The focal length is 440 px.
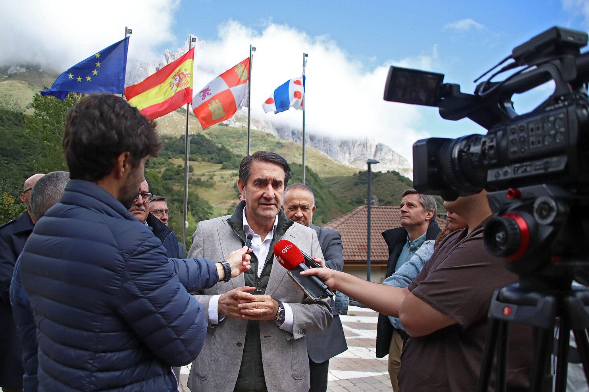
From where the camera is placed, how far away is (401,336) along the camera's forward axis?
387cm

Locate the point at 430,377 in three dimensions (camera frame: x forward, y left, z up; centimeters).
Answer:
(172, -54, -72)

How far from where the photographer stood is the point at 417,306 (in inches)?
67.3

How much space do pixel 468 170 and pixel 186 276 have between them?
1.13 meters

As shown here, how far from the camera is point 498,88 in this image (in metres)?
1.28

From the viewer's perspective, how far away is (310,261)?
7.54ft

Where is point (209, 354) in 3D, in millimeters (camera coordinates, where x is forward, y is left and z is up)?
(2375, 460, -861)

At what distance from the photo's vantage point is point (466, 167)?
1285mm

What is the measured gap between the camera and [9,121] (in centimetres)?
4041

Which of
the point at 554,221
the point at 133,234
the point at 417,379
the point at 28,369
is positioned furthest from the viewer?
the point at 28,369

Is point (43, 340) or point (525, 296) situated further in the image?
point (43, 340)

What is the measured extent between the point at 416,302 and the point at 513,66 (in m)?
0.93

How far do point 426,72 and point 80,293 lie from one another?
4.18ft

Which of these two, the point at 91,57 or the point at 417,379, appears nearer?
the point at 417,379

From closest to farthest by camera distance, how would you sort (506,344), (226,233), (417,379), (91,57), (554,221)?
1. (554,221)
2. (506,344)
3. (417,379)
4. (226,233)
5. (91,57)

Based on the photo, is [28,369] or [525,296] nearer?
[525,296]

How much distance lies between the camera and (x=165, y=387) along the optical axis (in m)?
1.48

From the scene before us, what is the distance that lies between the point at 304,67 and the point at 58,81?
329 inches

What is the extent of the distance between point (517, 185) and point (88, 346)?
1.33m

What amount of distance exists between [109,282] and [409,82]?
1.11 metres

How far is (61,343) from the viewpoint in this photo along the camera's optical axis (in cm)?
137

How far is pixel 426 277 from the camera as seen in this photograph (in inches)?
70.3

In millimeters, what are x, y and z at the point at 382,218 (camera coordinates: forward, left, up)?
(32866, -6574, -1671)
